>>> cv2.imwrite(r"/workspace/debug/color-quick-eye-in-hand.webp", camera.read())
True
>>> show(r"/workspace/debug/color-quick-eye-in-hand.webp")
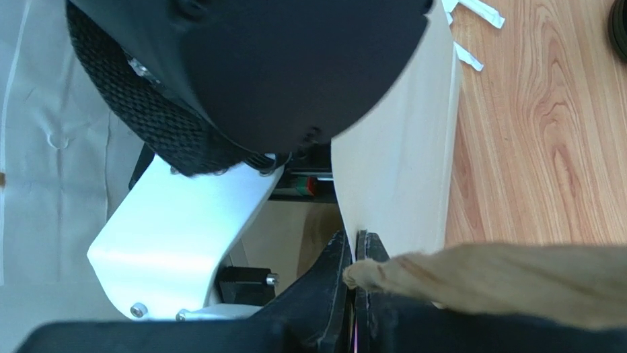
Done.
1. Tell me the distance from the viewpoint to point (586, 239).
About 380 mm
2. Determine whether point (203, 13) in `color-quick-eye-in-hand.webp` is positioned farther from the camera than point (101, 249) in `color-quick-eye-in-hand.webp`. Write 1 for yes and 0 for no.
0
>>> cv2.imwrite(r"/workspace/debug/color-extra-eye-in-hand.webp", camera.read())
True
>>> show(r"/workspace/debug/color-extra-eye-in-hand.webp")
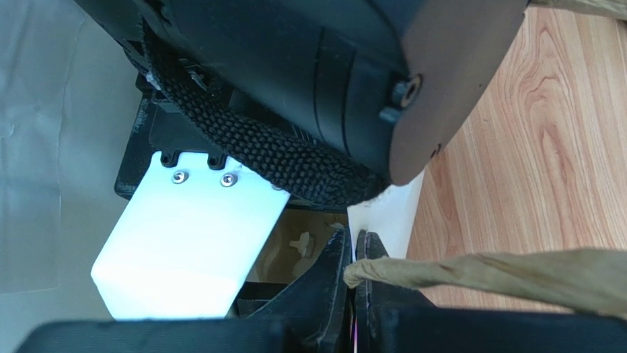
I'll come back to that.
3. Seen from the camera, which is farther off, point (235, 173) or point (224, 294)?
Point (235, 173)
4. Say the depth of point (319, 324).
About 73 mm
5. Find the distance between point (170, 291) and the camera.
About 142 mm
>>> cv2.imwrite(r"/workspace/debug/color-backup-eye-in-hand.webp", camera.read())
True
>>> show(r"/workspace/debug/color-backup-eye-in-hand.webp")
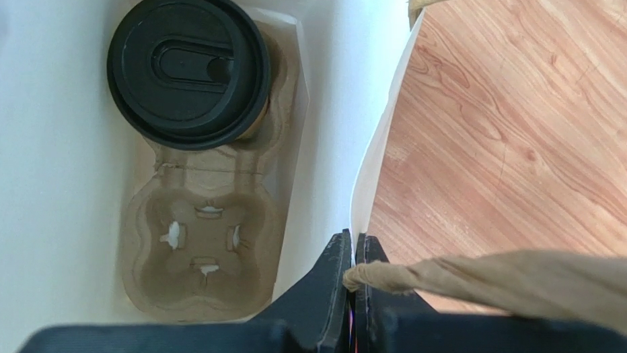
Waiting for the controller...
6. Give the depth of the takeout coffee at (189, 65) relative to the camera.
About 262 mm
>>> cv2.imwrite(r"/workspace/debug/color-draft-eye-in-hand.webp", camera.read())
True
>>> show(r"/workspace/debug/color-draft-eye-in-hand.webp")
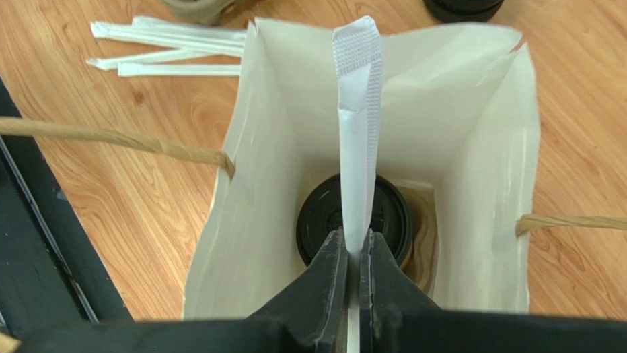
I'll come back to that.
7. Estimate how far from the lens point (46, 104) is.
About 502 mm
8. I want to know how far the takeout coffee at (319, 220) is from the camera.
About 324 mm
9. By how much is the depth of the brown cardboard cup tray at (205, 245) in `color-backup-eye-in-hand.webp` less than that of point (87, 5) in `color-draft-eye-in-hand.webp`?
208 mm
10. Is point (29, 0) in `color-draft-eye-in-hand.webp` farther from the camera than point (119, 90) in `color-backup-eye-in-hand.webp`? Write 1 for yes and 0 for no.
1
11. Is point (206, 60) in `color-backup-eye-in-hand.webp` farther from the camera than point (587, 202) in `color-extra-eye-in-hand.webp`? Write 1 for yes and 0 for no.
0
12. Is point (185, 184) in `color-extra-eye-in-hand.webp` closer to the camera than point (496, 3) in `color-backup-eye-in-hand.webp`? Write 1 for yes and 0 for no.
1
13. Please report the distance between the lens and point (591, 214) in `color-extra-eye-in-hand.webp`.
About 335 mm
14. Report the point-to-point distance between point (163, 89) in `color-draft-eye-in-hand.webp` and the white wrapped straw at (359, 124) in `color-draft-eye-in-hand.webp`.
About 434 mm
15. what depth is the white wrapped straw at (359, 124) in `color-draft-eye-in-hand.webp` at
About 100 mm
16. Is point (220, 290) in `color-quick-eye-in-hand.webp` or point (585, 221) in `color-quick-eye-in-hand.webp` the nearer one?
Point (220, 290) in `color-quick-eye-in-hand.webp`
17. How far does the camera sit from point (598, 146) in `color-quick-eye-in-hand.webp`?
About 387 mm
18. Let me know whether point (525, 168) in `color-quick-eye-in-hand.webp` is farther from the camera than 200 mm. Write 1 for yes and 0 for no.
1
